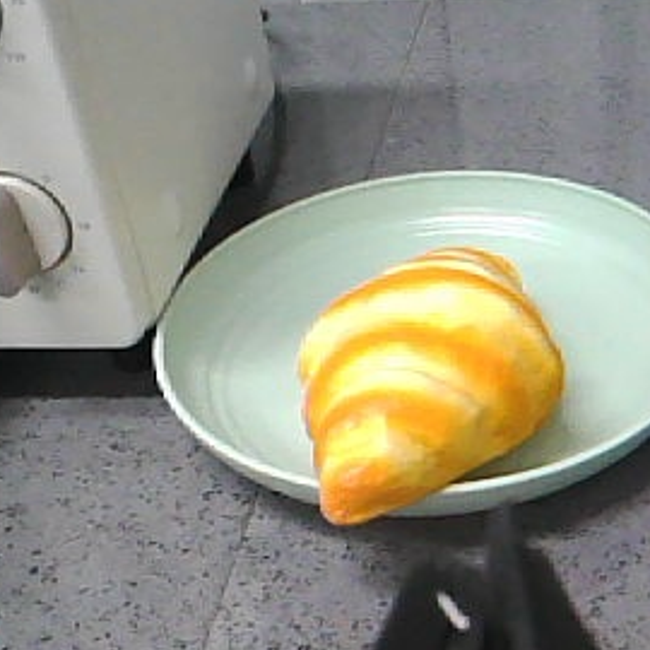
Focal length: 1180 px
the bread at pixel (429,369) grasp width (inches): 3.1
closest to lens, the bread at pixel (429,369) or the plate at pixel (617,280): bread
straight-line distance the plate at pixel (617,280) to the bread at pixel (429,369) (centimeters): 13.7
